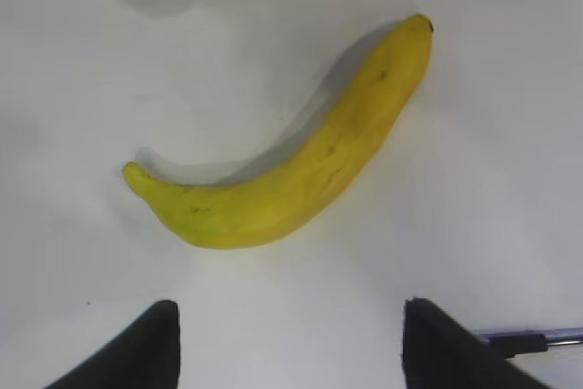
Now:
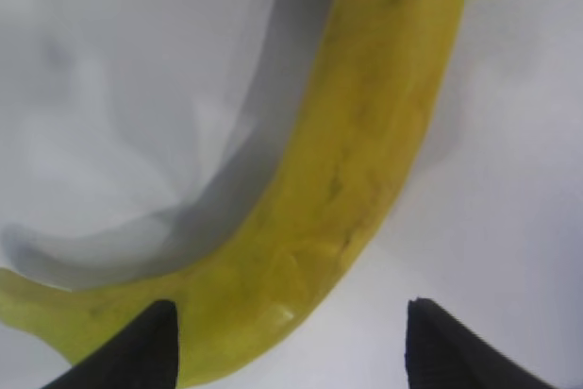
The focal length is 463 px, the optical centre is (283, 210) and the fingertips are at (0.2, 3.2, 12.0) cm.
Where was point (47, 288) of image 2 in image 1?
[158, 179]
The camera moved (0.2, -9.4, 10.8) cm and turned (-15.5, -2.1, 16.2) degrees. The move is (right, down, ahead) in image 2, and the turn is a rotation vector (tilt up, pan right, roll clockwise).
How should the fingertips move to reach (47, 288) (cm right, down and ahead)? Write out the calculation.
Same point in image 1: (158, 179)
Lens distortion: small
Without the rotation = (158, 179) rotated by (15.5, 2.1, -16.2) degrees = (149, 87)
Shift in y = 87 - 288 = -201 px
Pixels from centre = 87 - 210 = -123 px
Depth = (focal length * move down - pixels from centre * move ahead) / shift = (463 * (-9.4) - (-123) * 10.8) / (-201) = (-4352.2 - (-1328.4)) / (-201) = -3023.8 / (-201) = 15.0 cm
Right of the camera = (x - centre x) * depth / focal length = (47 - 283) * 15.0 / 463 = -7.6 cm
Down from the camera = (y - centre y) * depth / focal length = (288 - 210) * 15.0 / 463 = 2.5 cm
From the fingertips = (right, down, depth) - fingertips = (-7.6, 2.5, 15.0) - (0.2, 3.2, 12.0) = (-7.8, -0.7, 3.0) cm
Is that point where the fingertips would close? no
